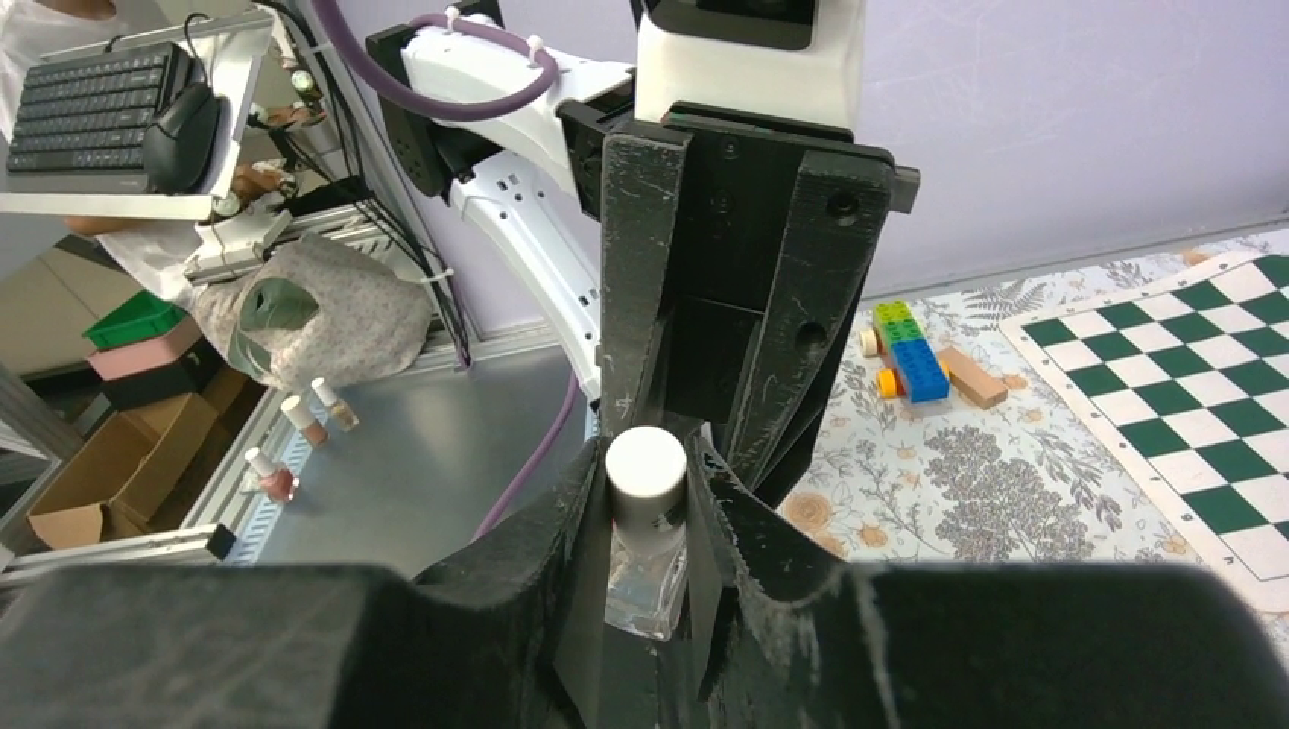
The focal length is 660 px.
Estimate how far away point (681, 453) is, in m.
0.126
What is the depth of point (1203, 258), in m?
0.669
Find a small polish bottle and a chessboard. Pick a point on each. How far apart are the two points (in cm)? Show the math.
Small polish bottle: at (342, 413), depth: about 75.6 cm
Chessboard: at (1162, 356), depth: about 58.9 cm
Difference across the image: about 82.1 cm
Depth difference = 75.6 - 58.9 = 16.7 cm
Total distance = sqrt(difference across the image^2 + depth difference^2) = sqrt(82.1^2 + 16.7^2) = 83.8 cm
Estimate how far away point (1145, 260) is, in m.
0.691
